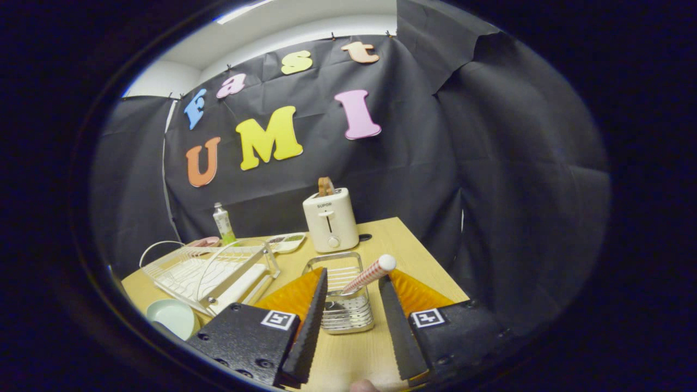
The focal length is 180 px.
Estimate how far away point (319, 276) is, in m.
0.128
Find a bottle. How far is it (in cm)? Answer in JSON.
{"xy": [223, 223], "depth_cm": 52.2}
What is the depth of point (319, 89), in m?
0.686
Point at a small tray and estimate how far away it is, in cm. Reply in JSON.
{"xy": [286, 242], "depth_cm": 54.0}
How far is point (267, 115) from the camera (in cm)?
69.9
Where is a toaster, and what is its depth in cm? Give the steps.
Pixel: (330, 220)
Endpoints: (308, 226), (354, 216)
Span in pixels = √((354 - 308)² + (226 - 216)²) = 47 px
Actual span ≈ 12.1 cm
Distance = focal length · actual span / span in pixels = 180 · 12.1 / 47 = 46.3 cm
